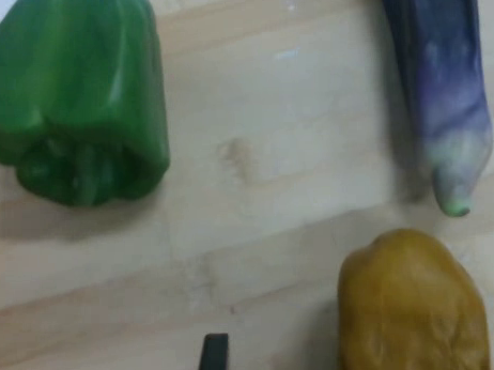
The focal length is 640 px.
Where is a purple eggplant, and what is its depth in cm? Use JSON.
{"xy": [438, 77], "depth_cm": 25.7}
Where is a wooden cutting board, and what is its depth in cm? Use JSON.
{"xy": [241, 259], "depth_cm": 27.1}
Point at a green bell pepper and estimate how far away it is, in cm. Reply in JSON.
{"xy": [75, 93], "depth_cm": 23.0}
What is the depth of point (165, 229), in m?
0.277
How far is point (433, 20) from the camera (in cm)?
26.6
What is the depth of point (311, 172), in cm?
28.0
